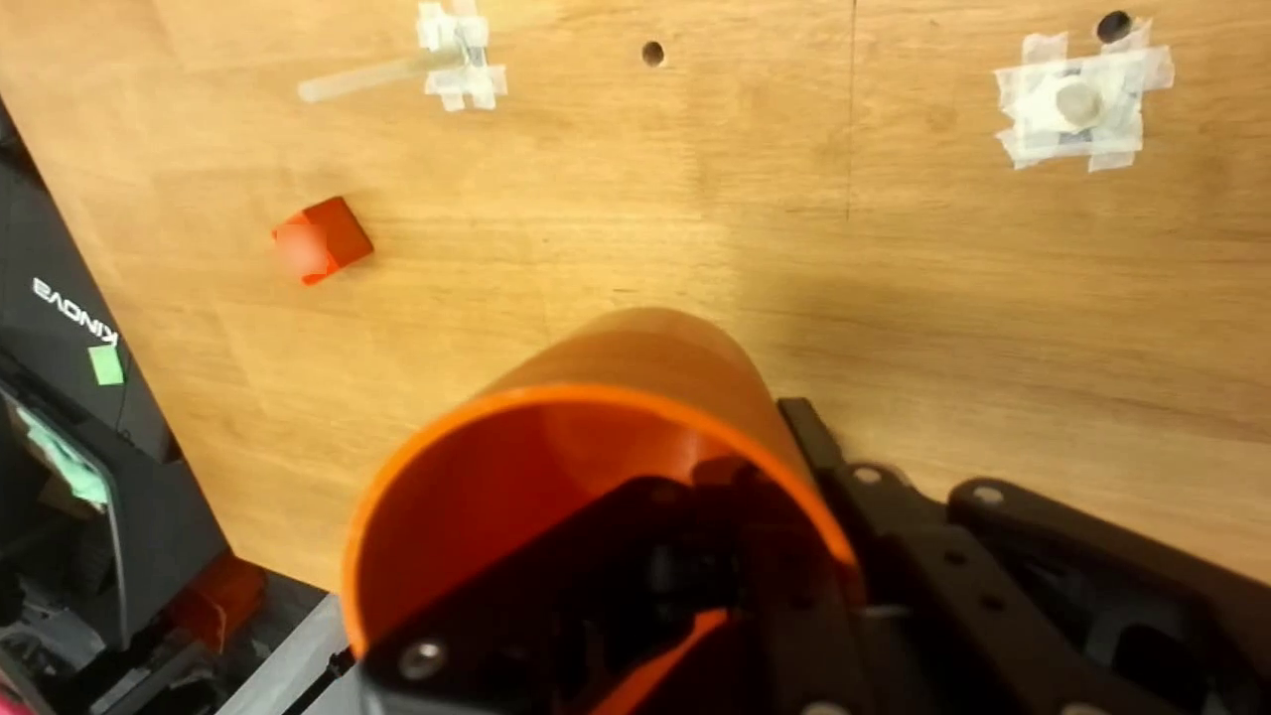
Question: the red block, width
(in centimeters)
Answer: 5

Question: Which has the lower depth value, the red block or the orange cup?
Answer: orange cup

